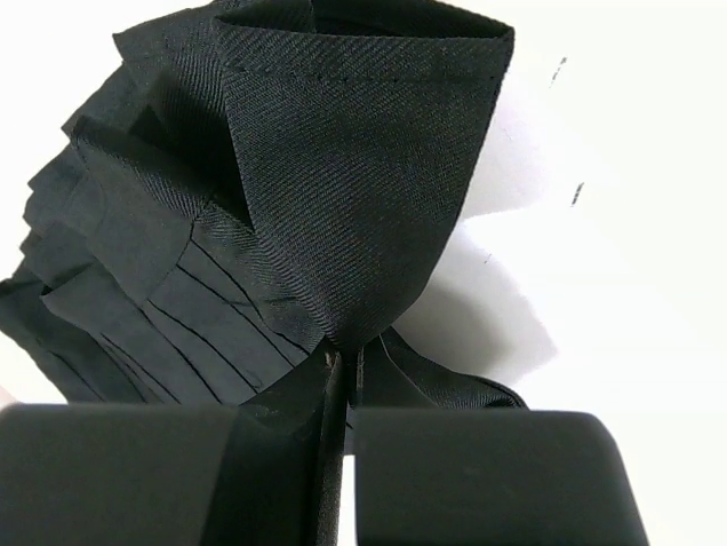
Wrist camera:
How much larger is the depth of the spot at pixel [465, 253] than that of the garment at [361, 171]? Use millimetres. Around 61 mm
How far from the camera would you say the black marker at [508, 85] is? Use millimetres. No black marker in view, so I can't say.
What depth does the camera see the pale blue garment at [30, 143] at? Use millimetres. I can't spot any pale blue garment.
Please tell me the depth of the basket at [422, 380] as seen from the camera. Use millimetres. No basket in view, so I can't say.
